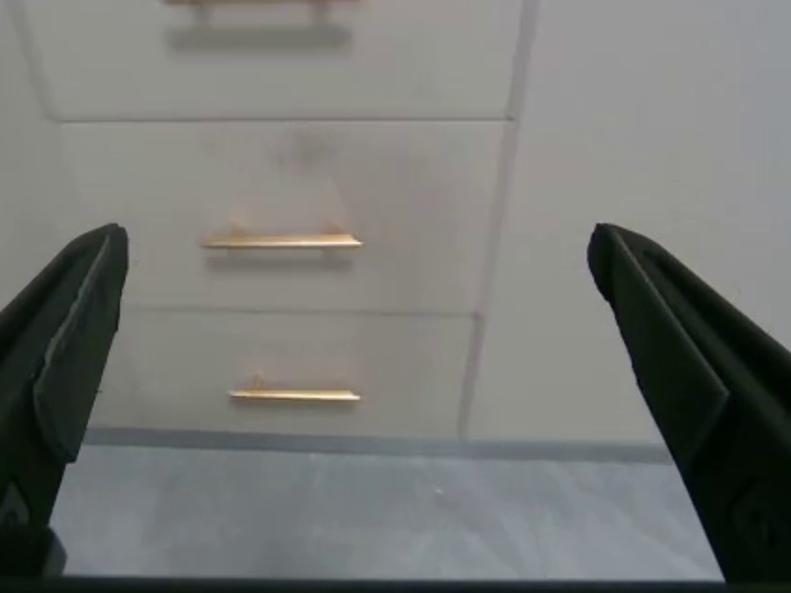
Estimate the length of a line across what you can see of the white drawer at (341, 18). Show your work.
Actual size ~ 40.2 cm
Opposite edges: (21, 18), (518, 18)
Size in the image = 518 - 21 = 497 px
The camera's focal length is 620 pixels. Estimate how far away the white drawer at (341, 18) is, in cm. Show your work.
Depth = focal length * actual size / size in the image = 620 * 40.2 / 497 = 50.1 cm
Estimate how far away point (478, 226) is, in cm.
61.3
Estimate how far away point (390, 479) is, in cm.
80.7
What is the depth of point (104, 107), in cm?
54.6
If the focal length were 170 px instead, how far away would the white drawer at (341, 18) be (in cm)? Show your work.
Depth = focal length * actual size / size in the image = 170 * 40.2 / 497 = 13.8 cm
